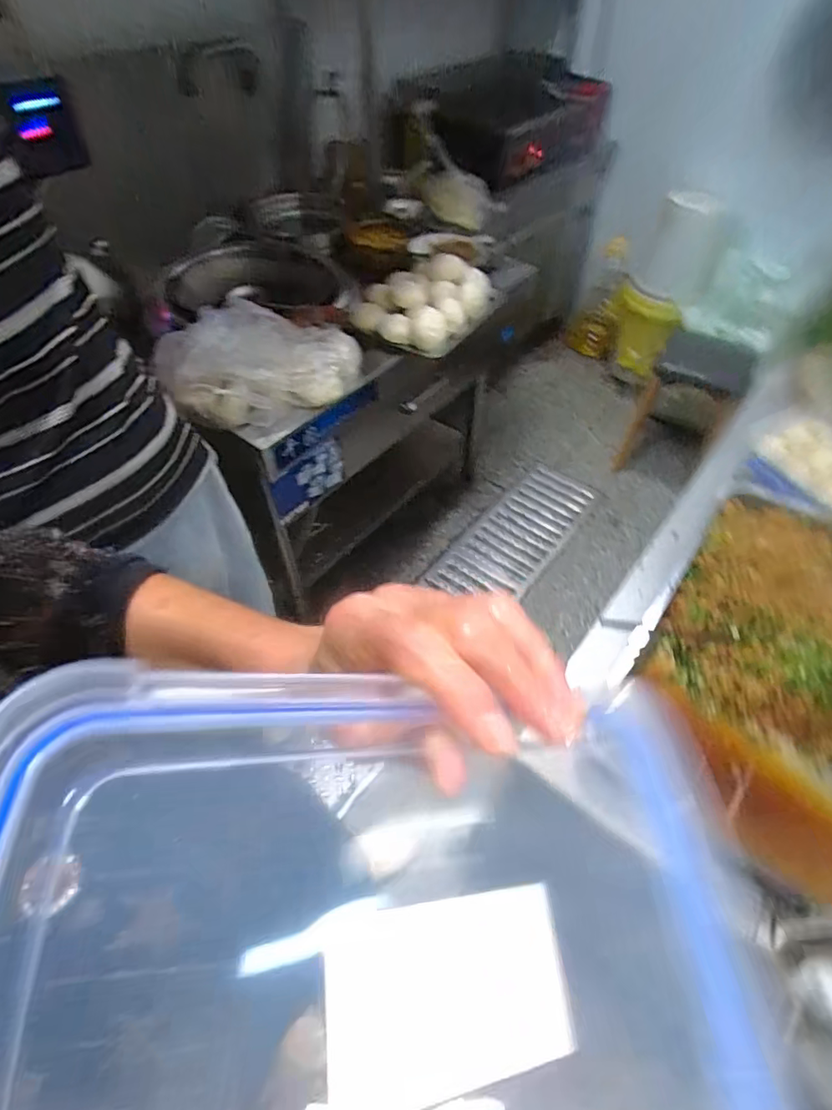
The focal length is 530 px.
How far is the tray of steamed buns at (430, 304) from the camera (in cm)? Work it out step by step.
Endpoints: (382, 342), (478, 268)
Real size: about 26.5 cm
Size in pixels = sqrt((478 - 382)^2 + (342 - 268)^2) = 121 px
Depth = focal length * real size / size in pixels = 530 * 26.5 / 121 = 116.1 cm
